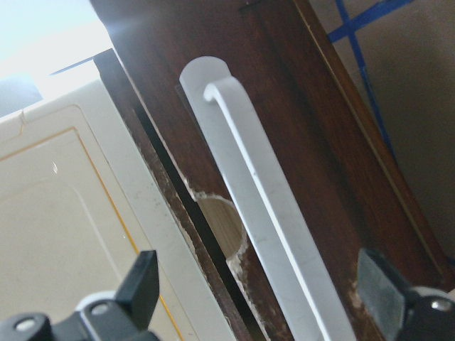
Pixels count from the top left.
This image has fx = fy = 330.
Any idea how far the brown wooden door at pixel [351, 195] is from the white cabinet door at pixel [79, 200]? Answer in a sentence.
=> The 3D distance between the brown wooden door at pixel [351, 195] and the white cabinet door at pixel [79, 200] comes to 23.2 centimetres.
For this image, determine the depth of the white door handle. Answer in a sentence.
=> The camera depth at the white door handle is 16.0 centimetres.
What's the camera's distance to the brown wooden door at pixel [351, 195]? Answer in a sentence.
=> The estimated depth of the brown wooden door at pixel [351, 195] from the camera is 29.4 centimetres.
